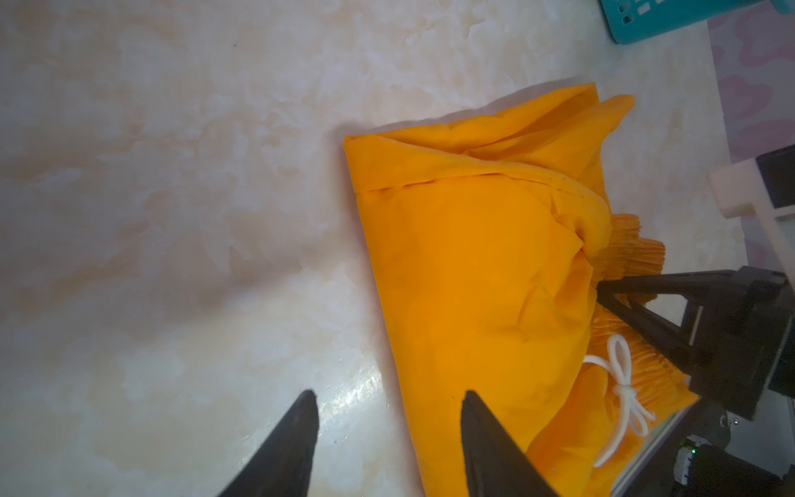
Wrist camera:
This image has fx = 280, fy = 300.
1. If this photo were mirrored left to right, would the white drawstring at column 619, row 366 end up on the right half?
no
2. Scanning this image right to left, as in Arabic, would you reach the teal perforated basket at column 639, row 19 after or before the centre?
before
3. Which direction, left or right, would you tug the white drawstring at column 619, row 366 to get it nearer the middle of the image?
left
